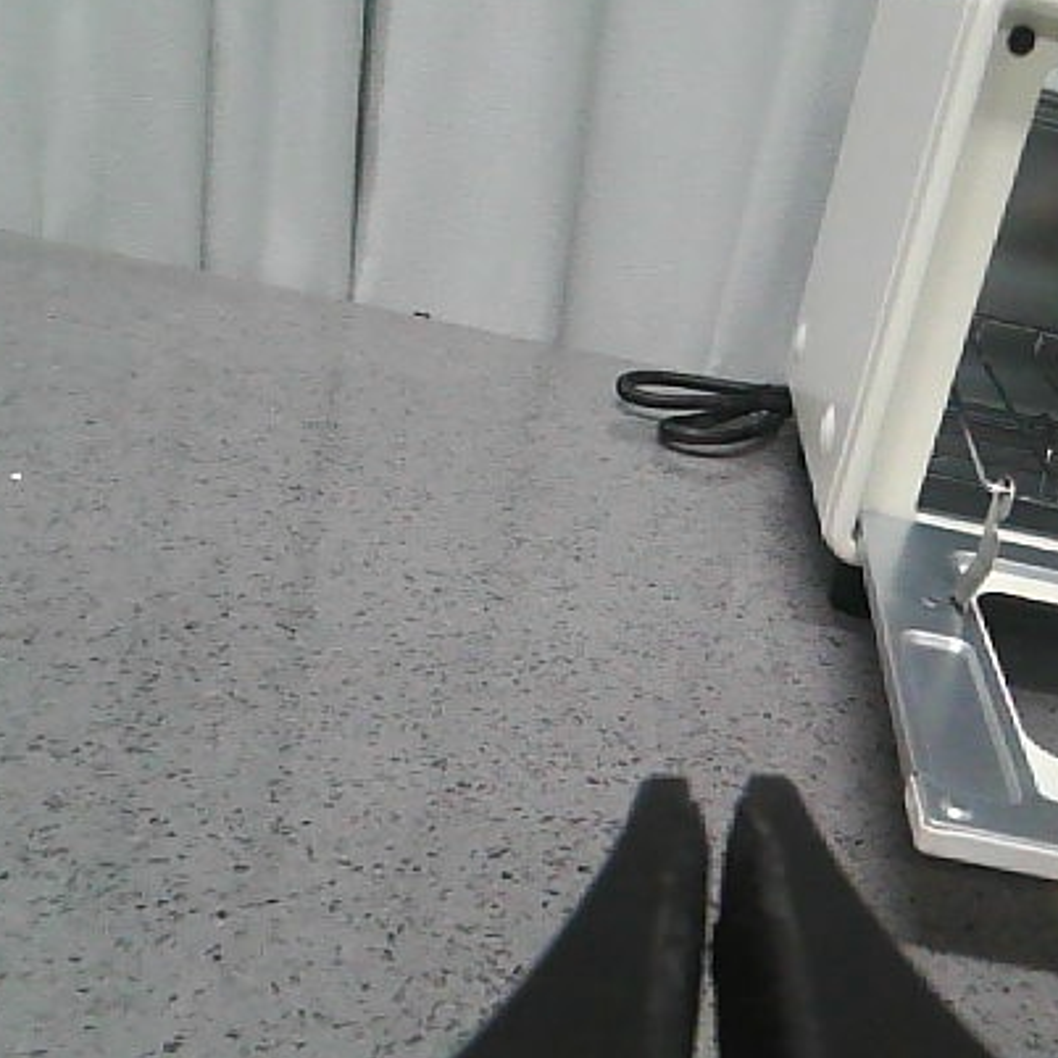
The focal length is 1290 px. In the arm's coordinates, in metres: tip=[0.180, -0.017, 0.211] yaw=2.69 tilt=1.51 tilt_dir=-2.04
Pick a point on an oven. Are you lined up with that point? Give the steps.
Oven: pixel (893, 319)
Going straight down, the gripper lands: below the image
Offset right in the image ≈ 0.062 m
Offset up in the image ≈ 0.283 m
Image right, in the arm's axes = (cos(yaw), sin(yaw)) = (cos(2.69), sin(2.69)) = (-0.900, 0.436)
Image up, in the arm's axes = (-sin(yaw), cos(yaw)) = (-0.436, -0.900)
Move = offset right · image right + offset up · image up = 0.062 · (-0.900, 0.436) + 0.283 · (-0.436, -0.900) = (-0.179, -0.228) m
New position = tip + move = (0.180, -0.017) + (-0.179, -0.228) = (0.001, -0.245) m
Distance to move = √((-0.179)² + (-0.228)²) = 0.290 m
Lined up (within 0.02 m)? 0.290 ≥ 0.02, so no
